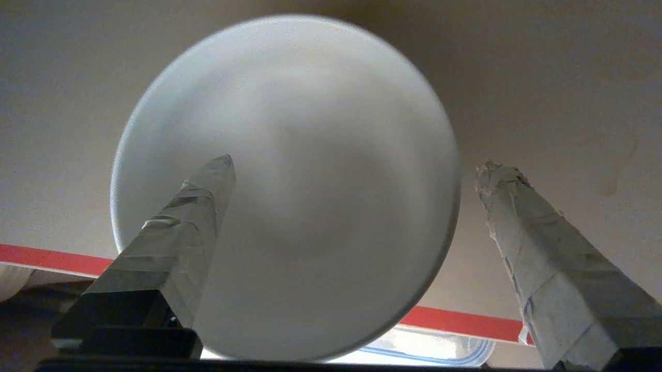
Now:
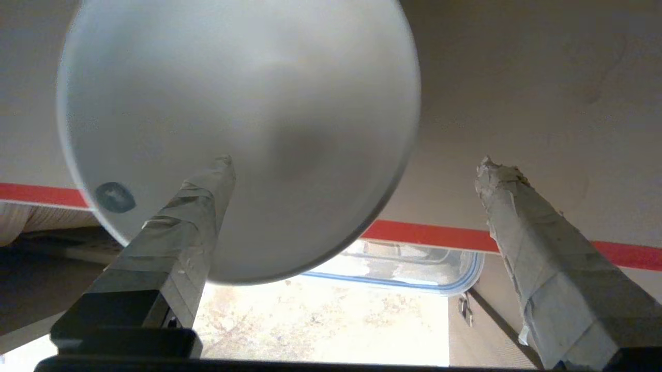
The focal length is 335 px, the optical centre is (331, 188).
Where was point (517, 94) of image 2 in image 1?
[538, 181]
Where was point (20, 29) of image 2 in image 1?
[66, 100]
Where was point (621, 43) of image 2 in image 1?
[633, 138]
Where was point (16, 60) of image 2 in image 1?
[57, 127]
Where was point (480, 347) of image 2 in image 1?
out of view
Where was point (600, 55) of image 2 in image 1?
[614, 148]
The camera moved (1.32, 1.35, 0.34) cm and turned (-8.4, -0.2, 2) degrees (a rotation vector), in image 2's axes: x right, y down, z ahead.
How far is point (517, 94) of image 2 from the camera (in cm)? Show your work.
In image 1: (538, 181)
Lens distortion: small
Corrected for the turn = (538, 181) rotated by (8.4, 0.2, -2) degrees = (542, 124)
Disparity in y = 124 − 94 = 30 px
Pixels from centre = 124 − 188 = -64 px
Depth = (focal length × move down − pixels from centre × move ahead) ÷ disparity = (335 × 1.35 − (-64) × 0.34) ÷ 30 = (452.25 − (-21.76)) ÷ 30 = 474.01 ÷ 30 = 15.8 cm
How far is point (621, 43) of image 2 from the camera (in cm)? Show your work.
In image 1: (633, 138)
Lens distortion: small
Corrected for the turn = (633, 138) rotated by (8.4, 0.2, -2) degrees = (643, 75)
Disparity in y = 75 − 43 = 32 px
Pixels from centre = 75 − 188 = -113 px
Depth = (focal length × move down − pixels from centre × move ahead) ÷ disparity = (335 × 1.35 − (-113) × 0.34) ÷ 32 = (452.25 − (-38.42)) ÷ 32 = 490.67 ÷ 32 = 15.3 cm
